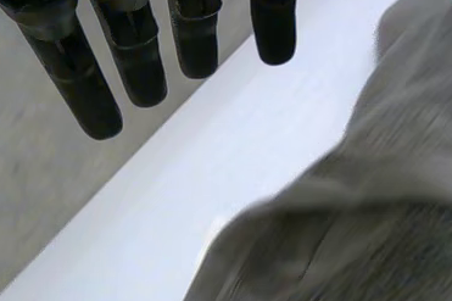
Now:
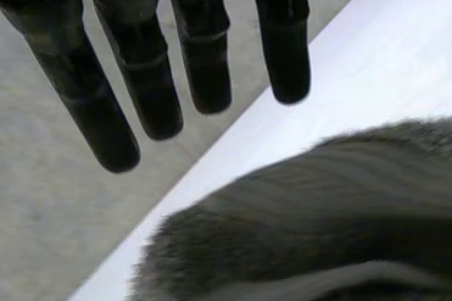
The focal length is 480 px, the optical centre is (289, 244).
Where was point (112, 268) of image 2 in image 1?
[87, 217]
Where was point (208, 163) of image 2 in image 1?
[176, 122]
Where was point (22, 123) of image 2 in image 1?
[0, 80]
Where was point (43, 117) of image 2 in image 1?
[19, 74]
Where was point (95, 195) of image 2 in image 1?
[71, 149]
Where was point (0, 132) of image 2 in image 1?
out of view
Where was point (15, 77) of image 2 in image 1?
out of view
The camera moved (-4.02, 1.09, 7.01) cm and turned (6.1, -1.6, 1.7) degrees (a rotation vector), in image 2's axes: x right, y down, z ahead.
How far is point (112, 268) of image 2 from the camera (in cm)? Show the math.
In image 1: (87, 217)
Lens distortion: small
Without the rotation = (87, 217) rotated by (-6.1, 1.6, -1.7) degrees = (103, 274)
Disparity in x = 103 - 112 = -9 px, too small to triangulate
Estimated depth ≈ 60.7 cm
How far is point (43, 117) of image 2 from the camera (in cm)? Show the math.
In image 1: (19, 74)
Lens distortion: small
Without the rotation = (19, 74) rotated by (-6.1, 1.6, -1.7) degrees = (40, 139)
Disparity in y = 139 - 117 = 22 px
Pixels from centre = 139 - 244 = -105 px
Depth = (focal length × move down - pixels from centre × move ahead) / disparity = (480 × 1.09 - (-105) × 7.01) / 22 = (523.2 - (-736.05)) / 22 = 1259.25 / 22 = 57.2 cm
